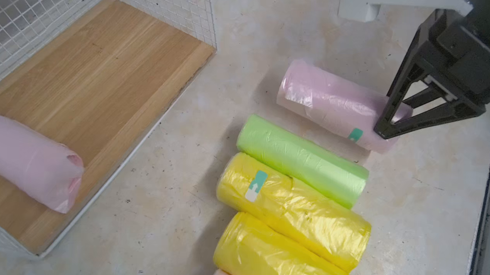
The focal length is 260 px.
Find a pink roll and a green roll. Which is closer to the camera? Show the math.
Pink roll: pixel (34, 161), depth ≈ 22.2 cm
Green roll: pixel (276, 147), depth ≈ 24.6 cm
Comparison: 22.2 < 24.6
Answer: pink roll
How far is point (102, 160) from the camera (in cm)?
27.1
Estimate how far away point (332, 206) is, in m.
0.225
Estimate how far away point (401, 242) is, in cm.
26.2
